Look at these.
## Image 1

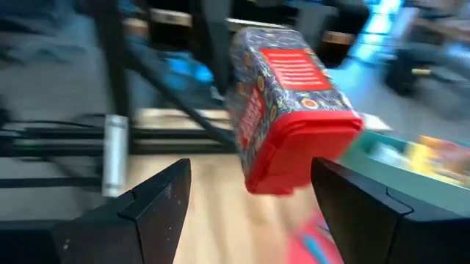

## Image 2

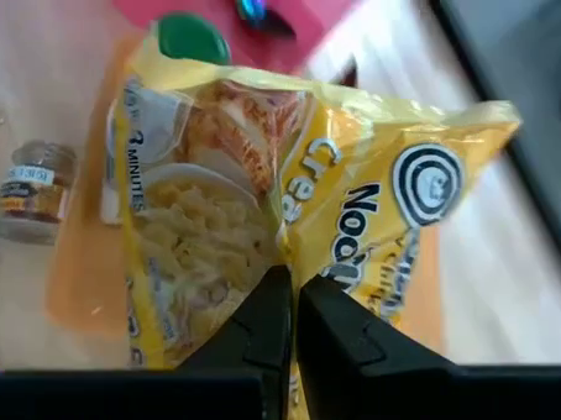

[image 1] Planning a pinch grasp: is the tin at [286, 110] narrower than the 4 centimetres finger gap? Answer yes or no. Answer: no
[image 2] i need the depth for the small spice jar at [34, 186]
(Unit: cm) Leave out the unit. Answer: 22
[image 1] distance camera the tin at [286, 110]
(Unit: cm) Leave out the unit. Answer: 10
